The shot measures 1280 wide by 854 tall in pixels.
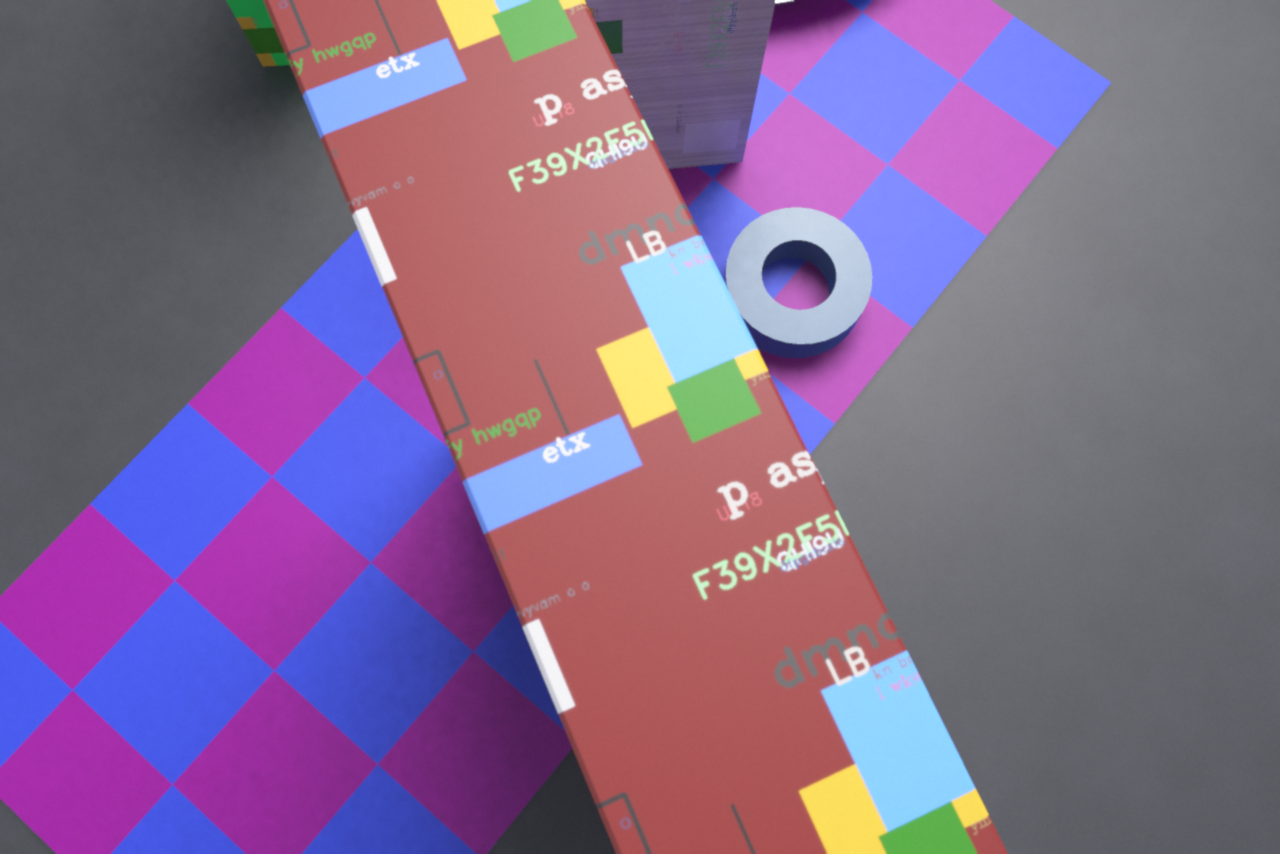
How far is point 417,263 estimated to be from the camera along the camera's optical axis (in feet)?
0.608

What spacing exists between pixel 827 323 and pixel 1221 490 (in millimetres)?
182

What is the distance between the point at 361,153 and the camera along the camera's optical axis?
190 mm

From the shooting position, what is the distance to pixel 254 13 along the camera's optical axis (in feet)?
1.583

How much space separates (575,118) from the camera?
7.57 inches

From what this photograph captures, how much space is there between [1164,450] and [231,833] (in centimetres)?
41.3

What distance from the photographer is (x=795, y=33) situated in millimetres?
527

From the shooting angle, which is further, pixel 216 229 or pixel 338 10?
pixel 216 229

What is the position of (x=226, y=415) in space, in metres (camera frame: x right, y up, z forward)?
(-0.176, 0.005, 0.477)

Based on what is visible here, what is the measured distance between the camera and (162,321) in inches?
19.23

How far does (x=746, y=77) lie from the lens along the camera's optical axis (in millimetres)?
441

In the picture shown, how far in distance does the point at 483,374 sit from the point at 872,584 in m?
0.070

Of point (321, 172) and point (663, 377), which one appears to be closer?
point (663, 377)

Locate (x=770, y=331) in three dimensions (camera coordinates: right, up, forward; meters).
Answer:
(0.055, 0.040, 0.469)

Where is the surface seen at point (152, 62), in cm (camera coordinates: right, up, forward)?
(-22.7, 17.0, 52.1)

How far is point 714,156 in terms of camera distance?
1.644 feet

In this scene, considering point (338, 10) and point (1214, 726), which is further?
point (1214, 726)

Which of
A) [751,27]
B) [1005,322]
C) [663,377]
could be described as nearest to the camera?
[663,377]

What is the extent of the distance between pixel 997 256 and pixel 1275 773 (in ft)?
0.787

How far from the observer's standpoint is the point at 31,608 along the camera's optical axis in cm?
45.5

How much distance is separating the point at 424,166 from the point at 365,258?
31.9 centimetres

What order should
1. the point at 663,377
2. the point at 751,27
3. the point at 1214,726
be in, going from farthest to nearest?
1. the point at 1214,726
2. the point at 751,27
3. the point at 663,377

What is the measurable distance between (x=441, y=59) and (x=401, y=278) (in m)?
0.041
